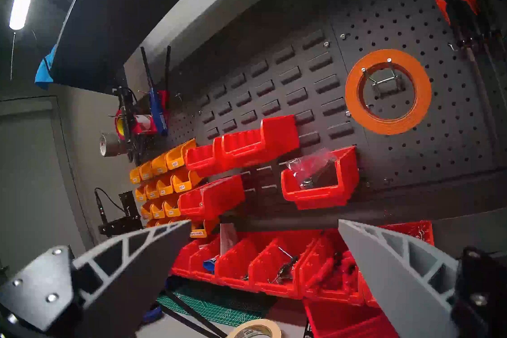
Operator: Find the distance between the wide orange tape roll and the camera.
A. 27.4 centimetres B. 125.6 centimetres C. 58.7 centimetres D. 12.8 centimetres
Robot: A
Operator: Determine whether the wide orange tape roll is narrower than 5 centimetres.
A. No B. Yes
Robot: A
